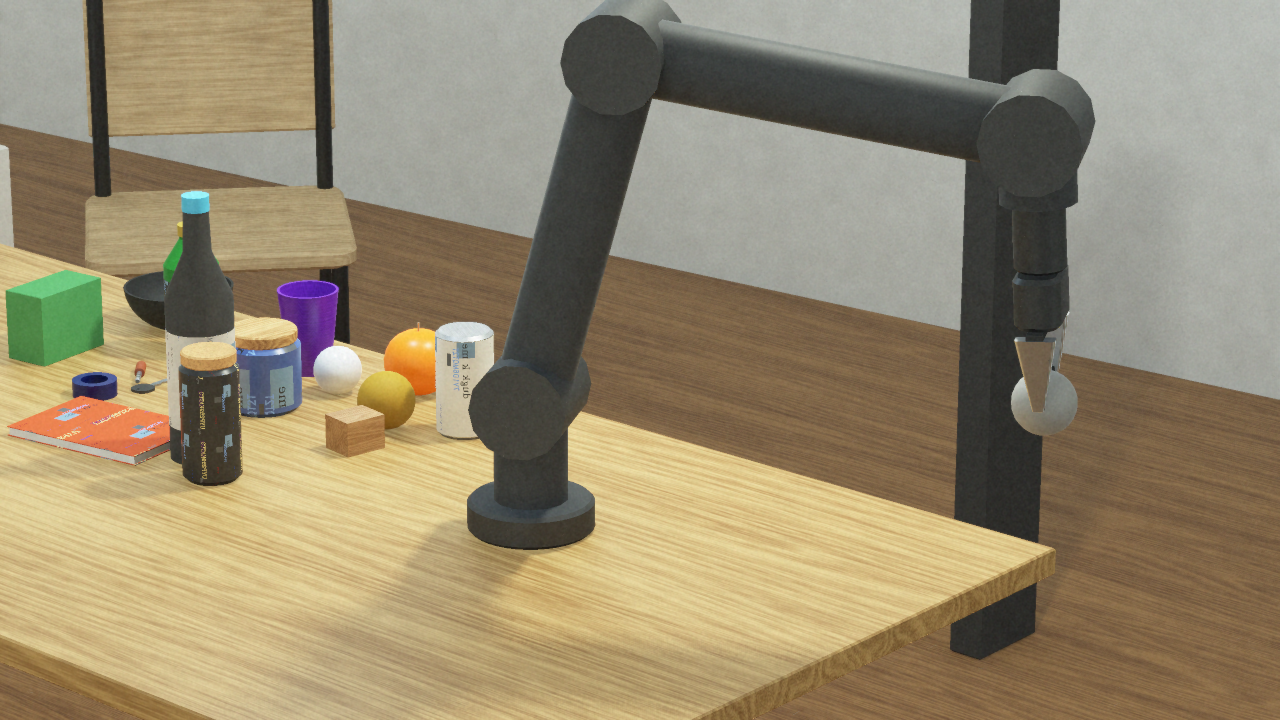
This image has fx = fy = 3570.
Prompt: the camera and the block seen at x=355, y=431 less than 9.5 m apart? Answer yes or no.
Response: yes

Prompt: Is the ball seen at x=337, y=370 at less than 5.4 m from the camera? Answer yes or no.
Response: yes

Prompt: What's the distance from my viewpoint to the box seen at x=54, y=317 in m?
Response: 4.28 m

